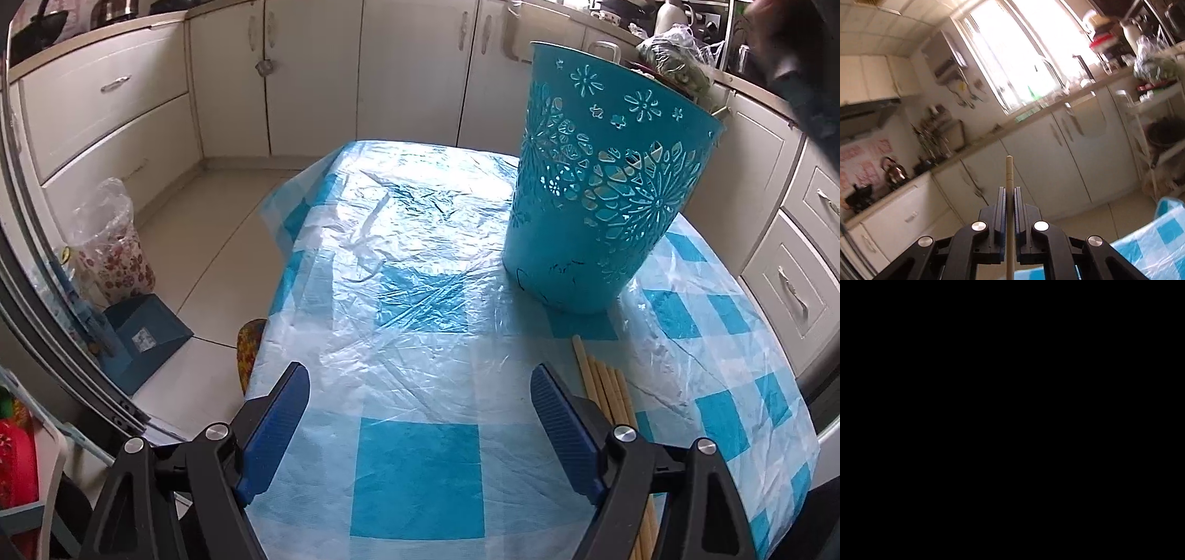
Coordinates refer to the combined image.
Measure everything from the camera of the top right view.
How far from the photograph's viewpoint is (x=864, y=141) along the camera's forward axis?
136.8 centimetres

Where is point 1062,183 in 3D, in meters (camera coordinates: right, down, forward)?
(0.355, 0.303, 1.141)

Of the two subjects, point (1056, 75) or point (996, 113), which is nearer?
point (1056, 75)

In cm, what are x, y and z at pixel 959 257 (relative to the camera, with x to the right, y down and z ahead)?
(-2.2, 4.9, 5.7)

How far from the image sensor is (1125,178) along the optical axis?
3.264 feet

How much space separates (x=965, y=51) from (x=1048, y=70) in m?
0.94

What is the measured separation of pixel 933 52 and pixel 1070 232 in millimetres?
2119

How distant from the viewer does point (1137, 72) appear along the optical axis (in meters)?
0.65

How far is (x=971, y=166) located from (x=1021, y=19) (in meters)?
1.58

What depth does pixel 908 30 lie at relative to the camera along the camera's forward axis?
56.48 inches

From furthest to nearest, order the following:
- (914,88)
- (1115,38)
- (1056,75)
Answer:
1. (914,88)
2. (1056,75)
3. (1115,38)

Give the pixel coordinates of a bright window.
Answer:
[1024, 47]

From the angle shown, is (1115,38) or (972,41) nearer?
(1115,38)

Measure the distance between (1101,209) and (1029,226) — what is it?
3.996 ft

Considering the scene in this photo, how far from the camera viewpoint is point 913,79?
1875mm

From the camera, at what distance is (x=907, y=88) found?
1.73 meters

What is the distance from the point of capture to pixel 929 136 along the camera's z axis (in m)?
1.90

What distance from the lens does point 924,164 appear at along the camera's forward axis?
5.057 ft

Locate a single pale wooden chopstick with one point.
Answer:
[1009, 170]
